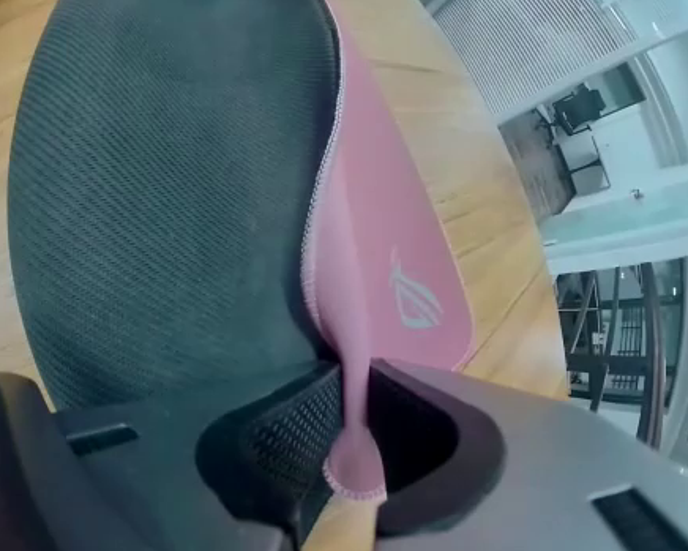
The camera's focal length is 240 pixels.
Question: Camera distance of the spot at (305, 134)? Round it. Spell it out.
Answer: five inches

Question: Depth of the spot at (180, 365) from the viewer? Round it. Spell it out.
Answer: four inches

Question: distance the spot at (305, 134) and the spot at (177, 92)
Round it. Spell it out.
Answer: three inches

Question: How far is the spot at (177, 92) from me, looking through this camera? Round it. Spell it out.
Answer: four inches

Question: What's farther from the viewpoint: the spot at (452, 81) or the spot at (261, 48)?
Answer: the spot at (452, 81)

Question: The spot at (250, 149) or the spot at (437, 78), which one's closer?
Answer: the spot at (250, 149)

